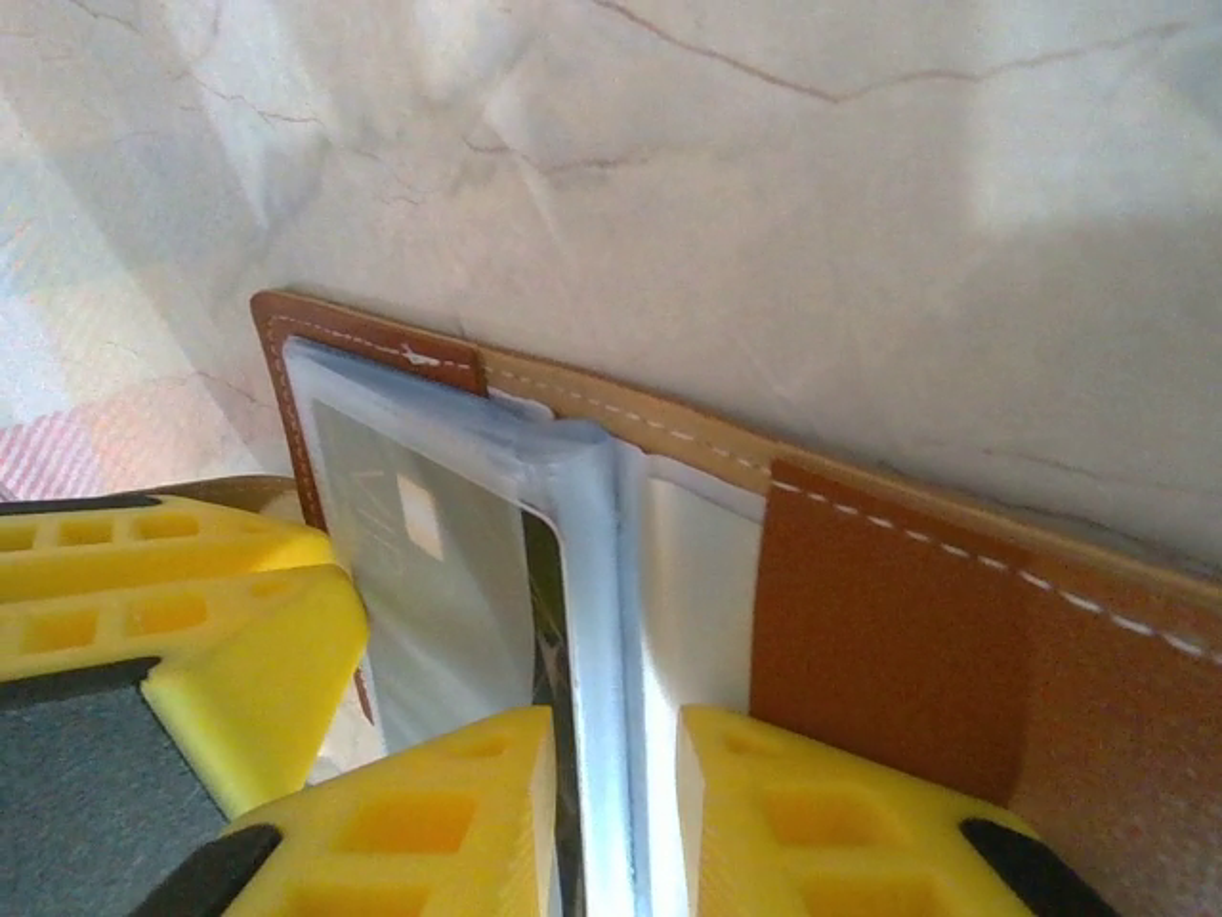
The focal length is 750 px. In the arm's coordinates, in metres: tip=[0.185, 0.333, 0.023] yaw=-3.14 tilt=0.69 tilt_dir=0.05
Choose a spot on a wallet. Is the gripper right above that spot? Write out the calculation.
Wallet: pixel (1016, 663)
Going straight down, the gripper lands at: (617, 741)
Gap right in the image ≈ 0.038 m
Gap up in the image ≈ 0.030 m
Image right, in the arm's axes = (cos(yaw), sin(yaw)) = (cos(-3.14), sin(-3.14)) = (-1.000, -0.002)
Image up, in the arm's axes = (-sin(yaw), cos(yaw)) = (0.002, -1.000)
Move = gap right × image right + gap up × image up = 0.038 × (-1.000, -0.002) + 0.030 × (0.002, -1.000) = (-0.038, -0.030) m
New position = tip + move = (0.185, 0.333) + (-0.038, -0.030) = (0.147, 0.303) m
Distance to move = √((-0.038)² + (-0.030)²) = 0.048 m
Lined up (within 0.02 m)? 0.048 ≥ 0.02, so no
